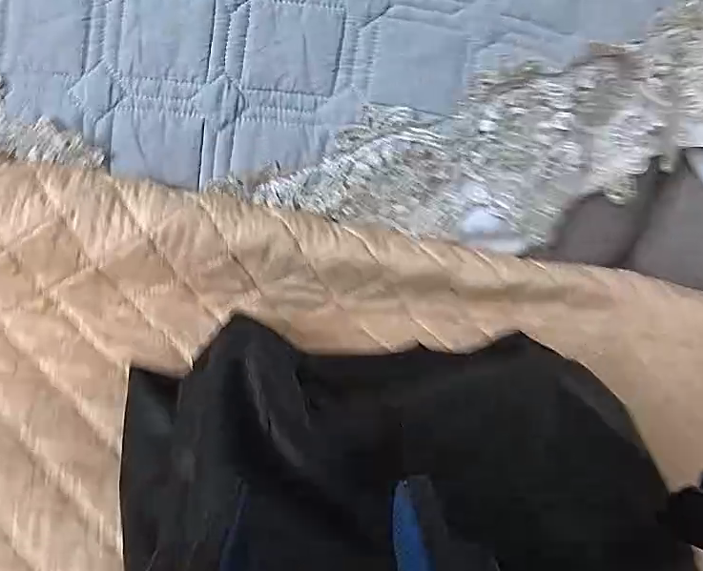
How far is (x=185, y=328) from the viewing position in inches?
10.80

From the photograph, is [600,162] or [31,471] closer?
[31,471]

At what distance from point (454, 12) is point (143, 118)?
0.526 feet

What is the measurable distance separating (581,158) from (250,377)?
237 mm

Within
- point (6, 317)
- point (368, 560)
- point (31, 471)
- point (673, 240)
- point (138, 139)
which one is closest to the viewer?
point (368, 560)

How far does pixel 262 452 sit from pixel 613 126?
280mm

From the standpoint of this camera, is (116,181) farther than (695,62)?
No

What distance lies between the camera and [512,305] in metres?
0.347

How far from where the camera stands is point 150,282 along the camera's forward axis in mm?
267

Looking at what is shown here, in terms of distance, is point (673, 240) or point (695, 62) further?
point (673, 240)

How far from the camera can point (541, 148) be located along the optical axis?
1.000ft

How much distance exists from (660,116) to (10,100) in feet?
1.228

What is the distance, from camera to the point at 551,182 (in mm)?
317

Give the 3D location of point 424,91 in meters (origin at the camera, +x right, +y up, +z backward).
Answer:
(0.037, 0.097, -0.280)

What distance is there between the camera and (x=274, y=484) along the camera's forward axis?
0.519 ft

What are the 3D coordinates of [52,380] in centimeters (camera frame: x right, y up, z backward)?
(-13.1, -4.0, -23.2)

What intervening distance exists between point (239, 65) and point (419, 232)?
0.129 m

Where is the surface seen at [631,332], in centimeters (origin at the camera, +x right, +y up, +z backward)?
(19.8, -2.9, -37.9)

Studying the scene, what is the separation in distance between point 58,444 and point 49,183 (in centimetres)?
11.7

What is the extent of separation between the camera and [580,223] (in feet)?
1.139

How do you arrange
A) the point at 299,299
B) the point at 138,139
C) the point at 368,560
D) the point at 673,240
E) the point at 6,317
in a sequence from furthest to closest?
the point at 673,240, the point at 299,299, the point at 138,139, the point at 6,317, the point at 368,560

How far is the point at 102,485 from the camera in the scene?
0.204m

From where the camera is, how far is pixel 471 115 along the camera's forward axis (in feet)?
0.950
